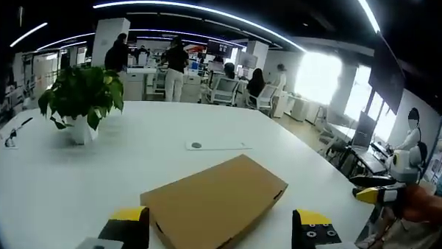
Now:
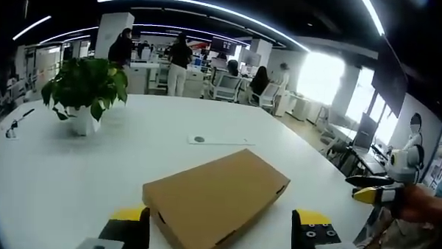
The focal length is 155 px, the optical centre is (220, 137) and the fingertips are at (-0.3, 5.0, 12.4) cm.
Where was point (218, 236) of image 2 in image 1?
[215, 243]
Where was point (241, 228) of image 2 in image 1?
[238, 235]
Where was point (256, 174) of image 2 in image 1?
[253, 180]
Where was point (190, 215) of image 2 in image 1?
[187, 223]
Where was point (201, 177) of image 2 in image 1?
[198, 185]
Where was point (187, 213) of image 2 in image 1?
[184, 221]
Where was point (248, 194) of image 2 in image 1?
[244, 200]
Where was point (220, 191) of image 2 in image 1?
[216, 199]
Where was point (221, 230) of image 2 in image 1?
[218, 238]
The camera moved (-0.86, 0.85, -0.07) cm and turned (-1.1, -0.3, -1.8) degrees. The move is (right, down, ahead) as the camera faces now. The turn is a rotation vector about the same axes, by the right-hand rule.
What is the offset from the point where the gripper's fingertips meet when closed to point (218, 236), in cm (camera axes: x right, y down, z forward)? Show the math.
Same point in image 1: (215, 243)
Lens distortion: too large to triangulate
Depth by eye ≈ 19.7 cm
Right of the camera ≈ -0.3 cm
Down from the camera ≈ 14.6 cm
Offset = (right, down, depth) - fingertips = (-0.3, 14.6, 19.7) - (-0.3, 5.0, 12.4) = (0.0, 9.6, 7.3) cm
Is that point where the fingertips would close? no
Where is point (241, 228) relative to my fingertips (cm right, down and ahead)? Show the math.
Same point in image 1: (238, 235)
Lens distortion: too large to triangulate
Depth by eye ≈ 23.3 cm
Right of the camera ≈ 3.6 cm
Down from the camera ≈ 15.5 cm
Offset = (right, down, depth) - fingertips = (3.6, 15.5, 23.3) - (-0.3, 5.0, 12.4) = (3.9, 10.5, 10.9) cm
Is that point where the fingertips would close? no
